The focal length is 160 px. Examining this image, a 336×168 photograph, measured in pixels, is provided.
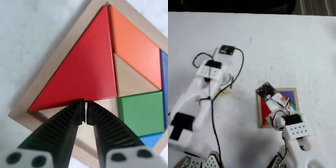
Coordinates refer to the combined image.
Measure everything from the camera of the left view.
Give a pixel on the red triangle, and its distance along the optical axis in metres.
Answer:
(82,73), 0.119 metres

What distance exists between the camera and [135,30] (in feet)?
0.389

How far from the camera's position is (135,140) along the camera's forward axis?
0.277 feet

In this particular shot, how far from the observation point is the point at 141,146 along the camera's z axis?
0.080 metres

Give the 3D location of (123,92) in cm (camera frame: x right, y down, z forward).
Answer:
(3.1, 0.6, 12.4)

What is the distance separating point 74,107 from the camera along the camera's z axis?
0.371 ft

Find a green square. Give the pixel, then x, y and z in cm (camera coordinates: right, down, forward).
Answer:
[141,112], at (4.6, 2.3, 12.7)

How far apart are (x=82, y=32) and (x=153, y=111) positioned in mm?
84

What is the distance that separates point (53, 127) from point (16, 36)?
0.074 m

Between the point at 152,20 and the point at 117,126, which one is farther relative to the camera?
the point at 152,20

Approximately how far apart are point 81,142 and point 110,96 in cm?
4.6

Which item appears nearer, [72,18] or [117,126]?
[117,126]

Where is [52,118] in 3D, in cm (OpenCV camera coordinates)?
(-2.0, 2.2, 10.2)

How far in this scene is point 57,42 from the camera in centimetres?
12.2

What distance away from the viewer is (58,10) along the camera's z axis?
0.391 feet

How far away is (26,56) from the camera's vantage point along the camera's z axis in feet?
0.399

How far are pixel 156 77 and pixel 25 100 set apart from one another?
102 millimetres

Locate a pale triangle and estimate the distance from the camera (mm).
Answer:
(130, 80), 123 mm

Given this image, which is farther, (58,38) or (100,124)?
(58,38)

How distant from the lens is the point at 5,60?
12.1 cm
